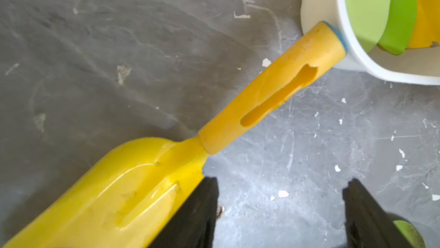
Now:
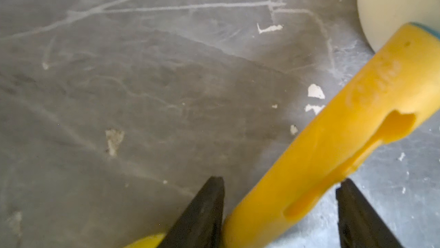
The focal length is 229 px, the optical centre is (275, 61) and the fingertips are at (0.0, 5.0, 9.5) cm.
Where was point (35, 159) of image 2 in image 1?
[60, 77]
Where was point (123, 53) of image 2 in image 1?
[136, 13]
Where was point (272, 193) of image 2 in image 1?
[237, 108]
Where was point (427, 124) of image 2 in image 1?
[334, 95]
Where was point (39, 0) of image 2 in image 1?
out of view
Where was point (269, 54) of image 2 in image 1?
[239, 33]
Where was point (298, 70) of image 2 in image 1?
[257, 47]
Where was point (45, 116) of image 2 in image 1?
[72, 48]
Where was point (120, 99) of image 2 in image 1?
[130, 45]
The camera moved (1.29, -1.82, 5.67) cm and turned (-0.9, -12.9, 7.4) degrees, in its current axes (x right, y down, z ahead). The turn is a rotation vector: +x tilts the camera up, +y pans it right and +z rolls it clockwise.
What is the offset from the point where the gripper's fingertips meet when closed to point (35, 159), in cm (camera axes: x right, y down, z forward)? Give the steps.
In image 1: (60, 77)
Lens distortion: small
With the camera's turn undone = (60, 77) rotated by (0.9, 12.9, -7.4) degrees = (144, 91)
Shift in x = 144 - 35 = 109 px
Pixels from centre = 144 - 275 = -131 px
Depth = (focal length · move right - pixels from centre · move ahead) / shift = (229 · 1.29 - (-131) · 5.67) / 109 = (295.41 - (-742.77)) / 109 = 1038.18 / 109 = 9.5 cm
Right of the camera ≈ -10.0 cm
Down from the camera ≈ 3.8 cm
From the fingertips = (right, down, depth) - fingertips = (-10.0, 3.8, 9.5) - (0.0, 5.0, 9.5) = (-10.0, -1.2, 0.0) cm
Between the fingers? no
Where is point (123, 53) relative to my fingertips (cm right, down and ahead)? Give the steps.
In image 1: (136, 13)
Lens distortion: small
With the camera's turn undone = (136, 13) rotated by (0.9, 12.9, -7.4) degrees = (194, 28)
Shift in x = 194 - 123 = 71 px
Pixels from centre = 194 - 275 = -81 px
Depth = (focal length · move right - pixels from centre · move ahead) / shift = (229 · 1.29 - (-81) · 5.67) / 71 = (295.41 - (-459.27)) / 71 = 754.68 / 71 = 10.6 cm
Right of the camera = (x - centre x) · depth / focal length = (123 - 275) · 10.6 / 229 = -7.0 cm
Down from the camera = (y - centre y) · depth / focal length = (53 - 61) · 10.6 / 229 = -0.4 cm
From the fingertips = (right, down, depth) - fingertips = (-7.0, -0.4, 10.6) - (0.0, 5.0, 9.5) = (-7.0, -5.4, 1.1) cm
Between the fingers? no
